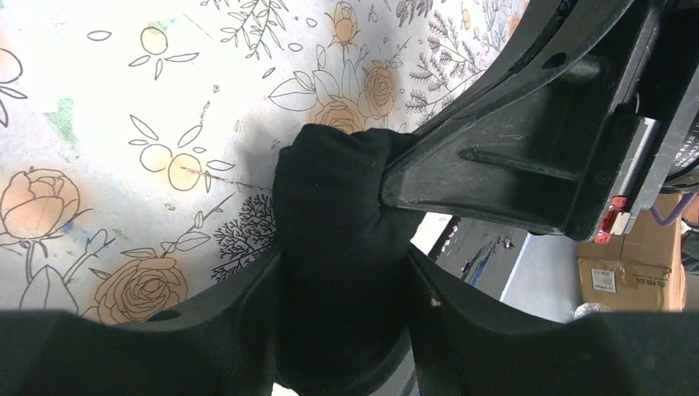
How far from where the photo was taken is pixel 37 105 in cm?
9.2

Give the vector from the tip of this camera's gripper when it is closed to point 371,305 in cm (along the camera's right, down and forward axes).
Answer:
(0.9, 1.8, -2.3)

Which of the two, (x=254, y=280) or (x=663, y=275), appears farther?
(x=663, y=275)

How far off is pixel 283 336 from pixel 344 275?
0.034 meters

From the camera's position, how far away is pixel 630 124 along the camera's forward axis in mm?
124

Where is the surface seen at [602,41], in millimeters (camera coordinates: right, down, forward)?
(92, -58, 128)

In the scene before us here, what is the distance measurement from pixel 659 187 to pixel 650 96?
0.111 feet

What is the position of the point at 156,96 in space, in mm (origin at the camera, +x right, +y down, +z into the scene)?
(-62, -34, 112)

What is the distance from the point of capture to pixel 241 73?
0.133m

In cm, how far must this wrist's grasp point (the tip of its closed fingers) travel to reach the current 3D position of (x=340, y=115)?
6.5

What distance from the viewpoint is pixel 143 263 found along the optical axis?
11.3 cm

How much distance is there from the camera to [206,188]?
0.126 metres

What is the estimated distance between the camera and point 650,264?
21.02 inches

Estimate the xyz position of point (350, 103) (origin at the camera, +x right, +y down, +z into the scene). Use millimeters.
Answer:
(0, -49, 177)

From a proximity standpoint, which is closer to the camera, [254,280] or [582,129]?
[254,280]

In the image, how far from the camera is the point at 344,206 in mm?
119

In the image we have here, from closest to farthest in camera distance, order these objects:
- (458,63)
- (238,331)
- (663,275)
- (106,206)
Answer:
1. (238,331)
2. (106,206)
3. (458,63)
4. (663,275)

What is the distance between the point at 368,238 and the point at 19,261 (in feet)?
0.321

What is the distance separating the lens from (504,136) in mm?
137

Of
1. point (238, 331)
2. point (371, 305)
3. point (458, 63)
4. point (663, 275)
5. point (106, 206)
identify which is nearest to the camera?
point (238, 331)

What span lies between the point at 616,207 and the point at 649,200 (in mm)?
13

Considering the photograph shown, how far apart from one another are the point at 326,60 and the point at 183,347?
0.457 ft

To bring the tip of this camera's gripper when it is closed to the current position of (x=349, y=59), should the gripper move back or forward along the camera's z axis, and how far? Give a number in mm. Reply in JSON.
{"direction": "forward", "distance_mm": 25}

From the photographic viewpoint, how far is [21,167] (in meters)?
0.090

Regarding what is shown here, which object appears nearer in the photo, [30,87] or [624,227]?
[30,87]

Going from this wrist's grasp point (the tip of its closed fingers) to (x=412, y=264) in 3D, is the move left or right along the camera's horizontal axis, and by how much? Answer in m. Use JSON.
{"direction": "right", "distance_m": 0.024}

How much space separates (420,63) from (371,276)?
0.151 meters
